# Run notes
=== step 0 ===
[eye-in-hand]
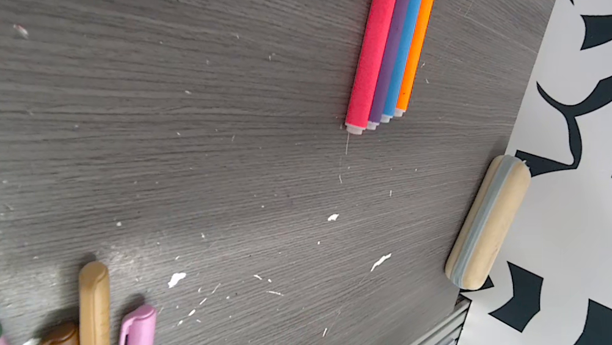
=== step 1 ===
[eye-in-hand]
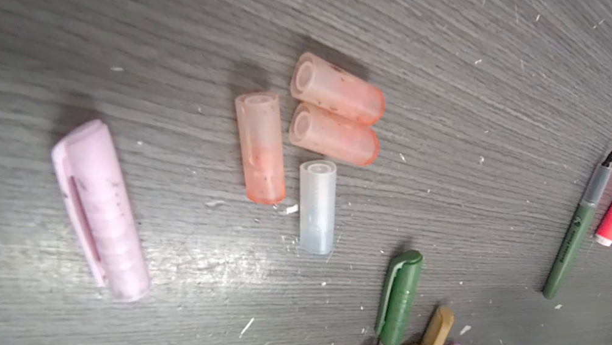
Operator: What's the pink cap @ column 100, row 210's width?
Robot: 21 mm.
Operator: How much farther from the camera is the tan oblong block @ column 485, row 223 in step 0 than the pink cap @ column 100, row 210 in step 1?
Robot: 410 mm.
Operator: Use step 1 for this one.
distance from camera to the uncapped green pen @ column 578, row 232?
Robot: 321 mm.
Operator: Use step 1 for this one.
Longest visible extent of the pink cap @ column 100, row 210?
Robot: 57 mm.
